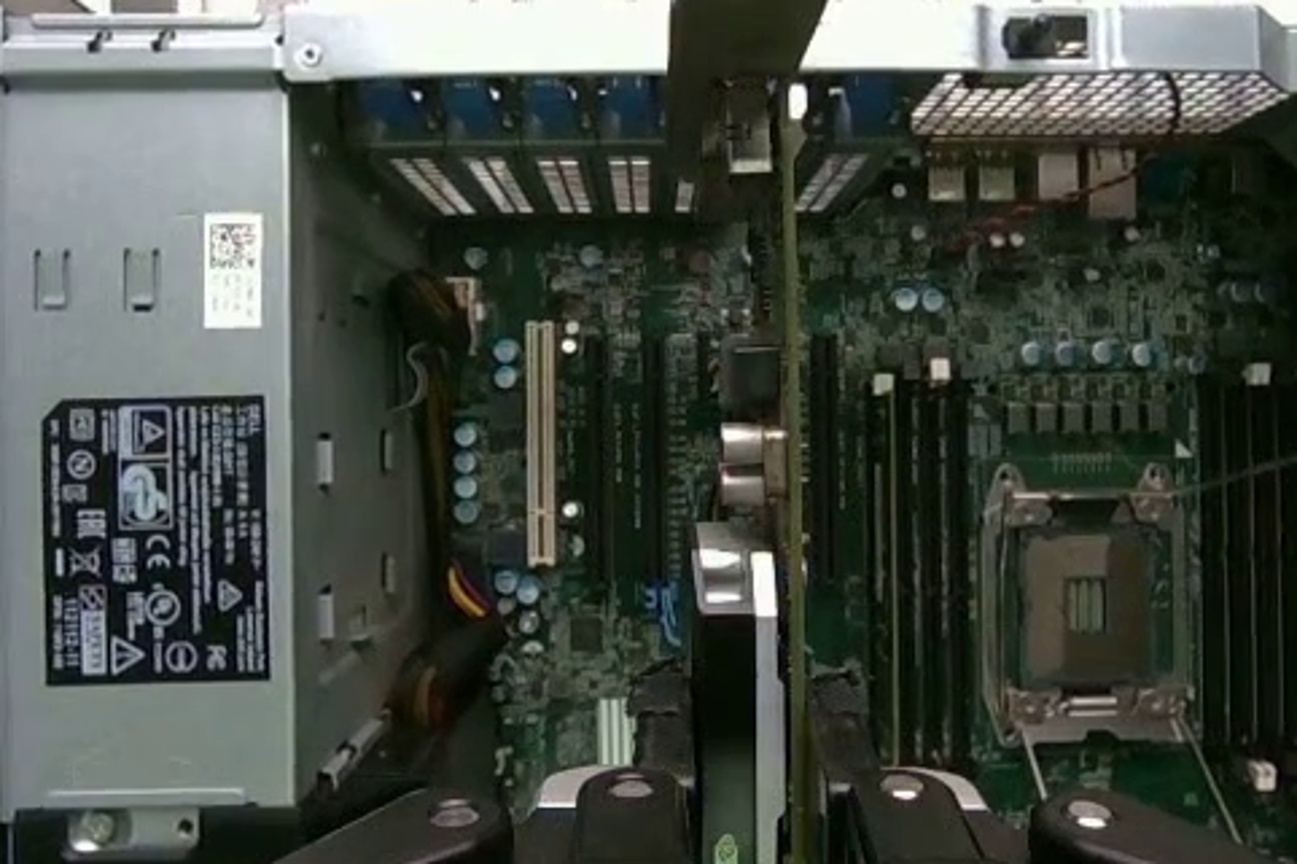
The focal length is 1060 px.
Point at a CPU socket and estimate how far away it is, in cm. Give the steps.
Position in the image: (1083, 566)
Opposite edges: (1082, 492), (1086, 729)
Size in the image = √((1086 − 1082)² + (729 − 492)²) = 237 px
True size ≈ 8.4 cm
Distance from the camera = focal length × true size ÷ size in the image = 1060 × 8.4 ÷ 237 = 37.6 cm
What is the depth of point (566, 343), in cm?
37.8
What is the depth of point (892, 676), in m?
0.380
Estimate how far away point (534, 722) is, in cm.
37.8
